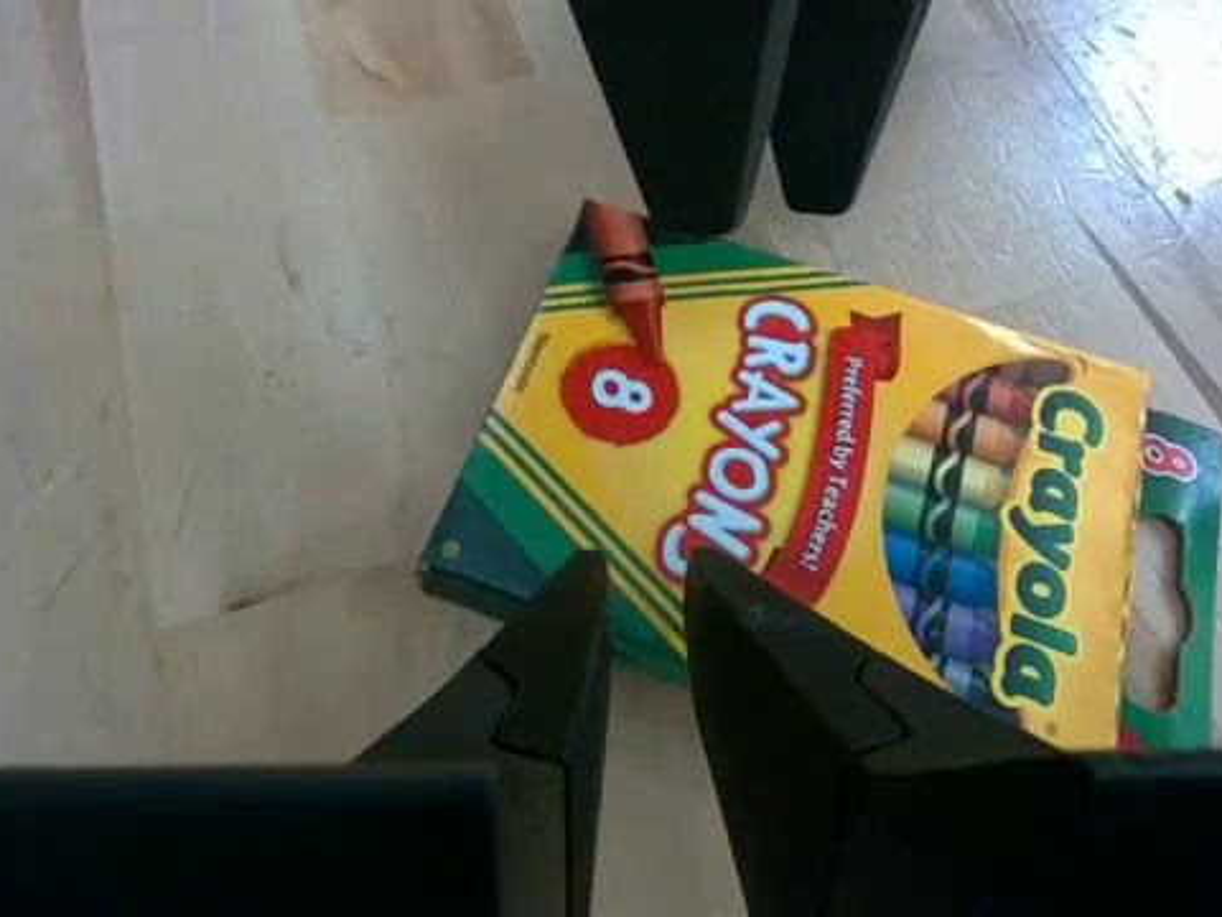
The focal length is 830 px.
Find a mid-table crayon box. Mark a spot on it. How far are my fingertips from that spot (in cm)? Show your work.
Where the fingertips would meet: at (661, 594), depth ≈ 10.9 cm
Mid-table crayon box: at (877, 444), depth ≈ 12.5 cm
Ahead = object depth − fingertip depth = 12.5 − 10.9 = 1.6 cm
Right of the fingertips ≈ 3.4 cm
Down from the fingertips ≈ -2.0 cm
Total distance = √(ahead² + right² + down²) = √(1.6² + 3.4² + (-2.0)²) = 4.3 cm
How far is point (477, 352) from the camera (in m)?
0.143
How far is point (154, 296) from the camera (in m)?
0.147
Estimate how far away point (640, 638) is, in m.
0.114
